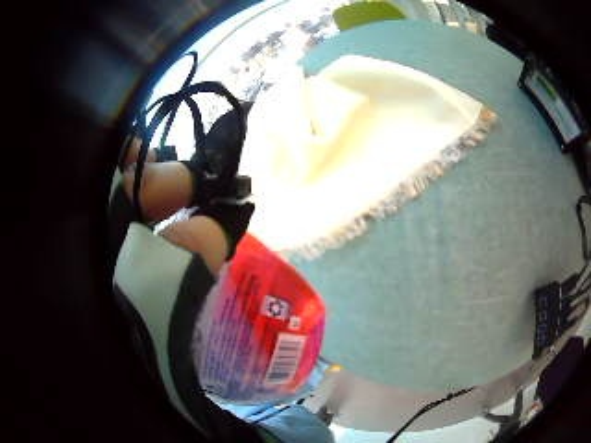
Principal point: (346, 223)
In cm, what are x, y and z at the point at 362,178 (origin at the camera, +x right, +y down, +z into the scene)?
(1.7, -4.7, 15.4)

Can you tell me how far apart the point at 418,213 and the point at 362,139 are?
0.325 feet

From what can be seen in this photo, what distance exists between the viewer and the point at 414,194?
13.4 cm

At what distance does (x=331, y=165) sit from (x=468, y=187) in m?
0.149

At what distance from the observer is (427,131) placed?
0.398 feet

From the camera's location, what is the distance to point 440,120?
0.113 meters

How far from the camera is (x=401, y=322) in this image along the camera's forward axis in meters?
0.142

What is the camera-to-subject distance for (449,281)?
0.394 feet

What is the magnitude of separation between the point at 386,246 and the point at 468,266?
0.088 meters

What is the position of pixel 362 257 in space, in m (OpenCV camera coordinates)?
(0.018, 0.037, 0.161)

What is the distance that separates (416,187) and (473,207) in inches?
2.43

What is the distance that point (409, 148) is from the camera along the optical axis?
0.132 m

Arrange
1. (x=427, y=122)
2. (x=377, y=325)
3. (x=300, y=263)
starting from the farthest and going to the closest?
(x=300, y=263) → (x=377, y=325) → (x=427, y=122)

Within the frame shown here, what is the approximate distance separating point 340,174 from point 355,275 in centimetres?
11.6

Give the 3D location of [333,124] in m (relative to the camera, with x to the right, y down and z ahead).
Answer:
(-0.015, -0.114, 0.151)

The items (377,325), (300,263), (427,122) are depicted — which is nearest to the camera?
(427,122)

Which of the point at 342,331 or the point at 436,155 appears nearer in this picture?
the point at 436,155

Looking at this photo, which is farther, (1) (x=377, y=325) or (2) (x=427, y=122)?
(1) (x=377, y=325)

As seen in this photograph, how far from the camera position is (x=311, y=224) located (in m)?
0.183

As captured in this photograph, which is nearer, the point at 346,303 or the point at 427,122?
the point at 427,122

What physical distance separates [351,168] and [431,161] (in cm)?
8.4

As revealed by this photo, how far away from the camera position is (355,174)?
0.157 meters

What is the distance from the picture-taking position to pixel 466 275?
112 mm
